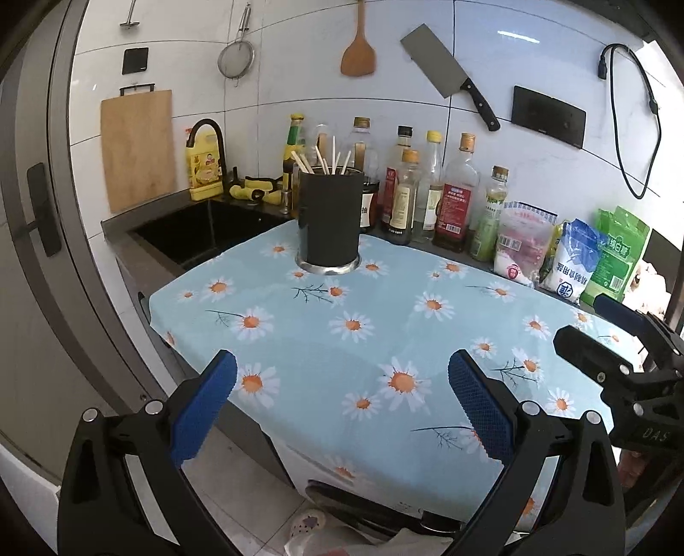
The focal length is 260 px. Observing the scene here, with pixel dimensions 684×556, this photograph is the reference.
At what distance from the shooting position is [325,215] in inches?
15.35

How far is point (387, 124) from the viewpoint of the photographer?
21.33 inches

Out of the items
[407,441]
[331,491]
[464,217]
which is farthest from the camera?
[464,217]

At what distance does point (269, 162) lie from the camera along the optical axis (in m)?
0.782

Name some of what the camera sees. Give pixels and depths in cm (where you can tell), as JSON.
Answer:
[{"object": "counter", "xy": [428, 342], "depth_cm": 31.4}, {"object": "sink", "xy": [201, 232], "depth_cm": 81.6}, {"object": "chopsticks", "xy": [320, 157]}, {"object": "black utensil holder", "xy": [328, 222], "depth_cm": 39.7}]

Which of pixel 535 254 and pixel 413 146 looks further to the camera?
pixel 413 146

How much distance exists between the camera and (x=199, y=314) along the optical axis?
33.2cm

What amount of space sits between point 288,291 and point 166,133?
28.29 inches

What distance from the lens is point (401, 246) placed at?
543mm

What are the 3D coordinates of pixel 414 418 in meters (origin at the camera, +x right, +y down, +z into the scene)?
(0.071, 0.137, 0.226)

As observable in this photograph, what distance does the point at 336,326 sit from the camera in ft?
1.092

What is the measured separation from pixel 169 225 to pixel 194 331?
0.587 meters

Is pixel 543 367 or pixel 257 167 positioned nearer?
pixel 543 367

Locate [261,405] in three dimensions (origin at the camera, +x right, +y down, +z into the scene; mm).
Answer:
(-79, 127, 232)

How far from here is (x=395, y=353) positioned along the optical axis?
29.8 cm

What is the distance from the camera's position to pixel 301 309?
35.8 centimetres

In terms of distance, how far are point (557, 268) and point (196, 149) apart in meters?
1.052
